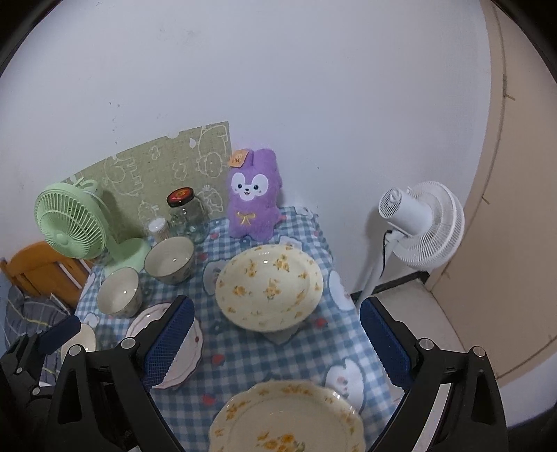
1. If I put my fingers on the right side of the purple plush toy at (254, 184), from the camera's view, are they between the purple plush toy at (254, 184) and the white fan at (426, 215)?
yes
2. Suppose I rotate this shot 90° counterclockwise to make it portrait. Will the white fan at (426, 215) sit higher or lower in the frame than the purple plush toy at (254, 184)?
higher
